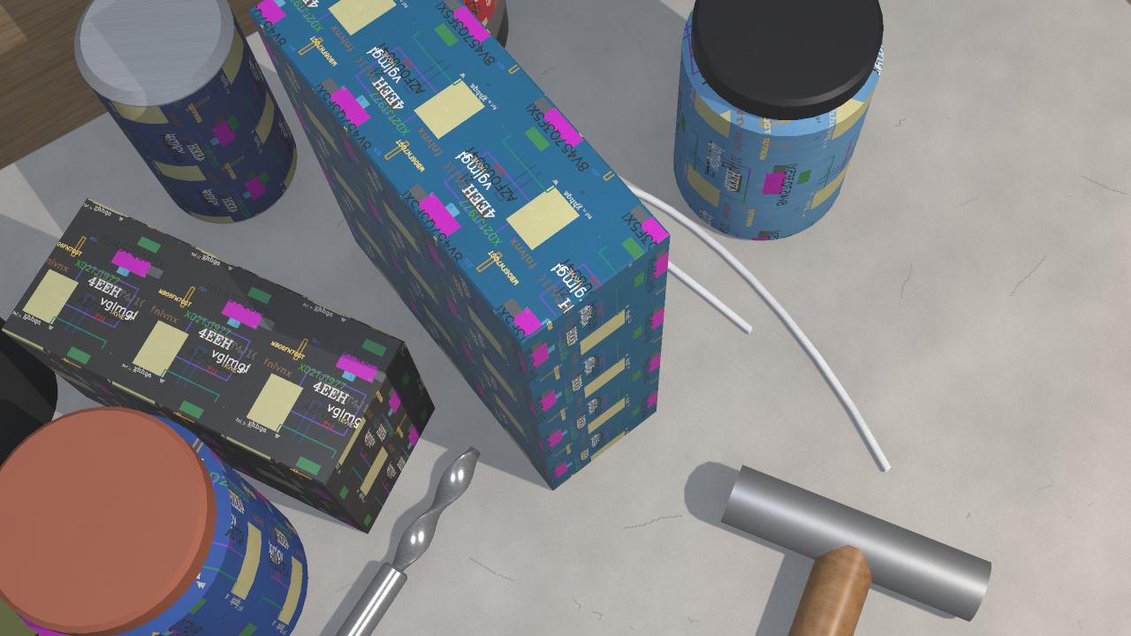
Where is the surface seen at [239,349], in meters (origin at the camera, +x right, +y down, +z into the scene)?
(-0.128, 0.012, 0.526)

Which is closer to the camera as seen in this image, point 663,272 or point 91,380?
point 663,272

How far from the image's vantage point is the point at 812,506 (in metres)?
0.563

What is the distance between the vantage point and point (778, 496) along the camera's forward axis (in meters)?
0.564

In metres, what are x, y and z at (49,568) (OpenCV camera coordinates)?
(-0.171, 0.083, 0.444)

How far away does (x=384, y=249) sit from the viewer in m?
0.560

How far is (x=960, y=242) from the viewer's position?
63.0cm

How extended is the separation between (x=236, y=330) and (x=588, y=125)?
8.54 inches

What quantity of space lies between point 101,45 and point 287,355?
0.492 ft

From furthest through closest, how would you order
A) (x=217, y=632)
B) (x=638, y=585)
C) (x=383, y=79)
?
(x=638, y=585) → (x=217, y=632) → (x=383, y=79)

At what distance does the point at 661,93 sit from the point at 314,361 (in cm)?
24.0

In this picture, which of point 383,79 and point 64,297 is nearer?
point 383,79

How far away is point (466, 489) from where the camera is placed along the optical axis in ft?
1.962

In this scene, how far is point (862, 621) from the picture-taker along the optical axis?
57.1 centimetres

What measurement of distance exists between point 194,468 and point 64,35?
0.679 meters

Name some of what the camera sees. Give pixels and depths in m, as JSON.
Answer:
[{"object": "box", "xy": [227, 361], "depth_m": 0.525}]

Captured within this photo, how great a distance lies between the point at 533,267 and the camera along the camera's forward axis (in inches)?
16.52

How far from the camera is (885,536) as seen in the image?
55.7cm
